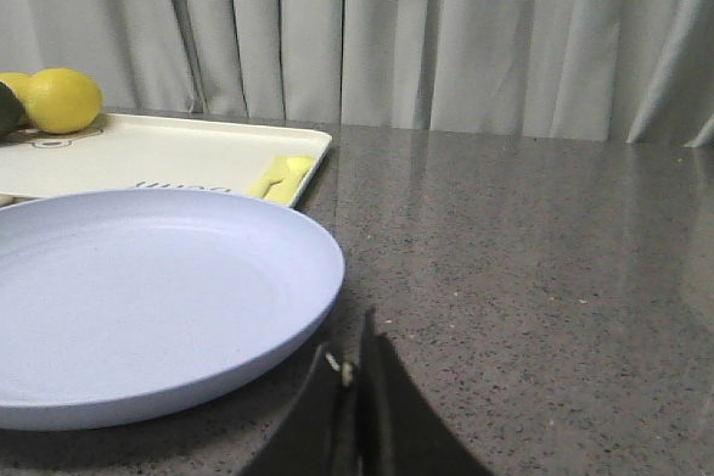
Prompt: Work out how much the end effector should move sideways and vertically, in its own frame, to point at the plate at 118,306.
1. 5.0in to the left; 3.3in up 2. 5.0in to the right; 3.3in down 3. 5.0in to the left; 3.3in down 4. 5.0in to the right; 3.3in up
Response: 3

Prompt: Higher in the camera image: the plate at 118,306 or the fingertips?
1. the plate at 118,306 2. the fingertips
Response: 1

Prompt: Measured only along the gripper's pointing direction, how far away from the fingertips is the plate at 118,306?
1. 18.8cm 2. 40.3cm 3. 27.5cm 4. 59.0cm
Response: 1

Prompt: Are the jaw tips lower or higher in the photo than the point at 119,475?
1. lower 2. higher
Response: 2

